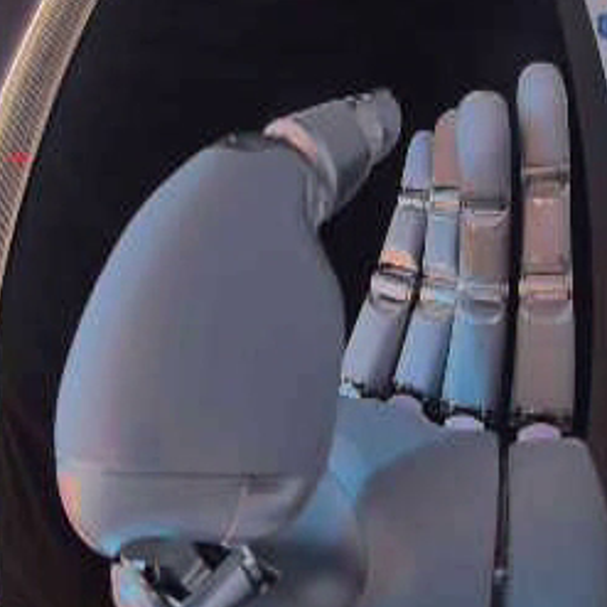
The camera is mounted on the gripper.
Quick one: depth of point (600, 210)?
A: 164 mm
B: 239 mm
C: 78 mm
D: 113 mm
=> B: 239 mm
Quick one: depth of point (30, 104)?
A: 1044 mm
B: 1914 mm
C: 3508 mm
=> A: 1044 mm
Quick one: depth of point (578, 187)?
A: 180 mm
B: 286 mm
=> B: 286 mm
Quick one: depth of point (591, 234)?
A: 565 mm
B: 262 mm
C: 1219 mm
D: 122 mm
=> B: 262 mm
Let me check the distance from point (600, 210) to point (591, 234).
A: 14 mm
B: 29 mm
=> B: 29 mm
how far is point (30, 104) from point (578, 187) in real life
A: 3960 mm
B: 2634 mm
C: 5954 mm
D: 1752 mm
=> D: 1752 mm
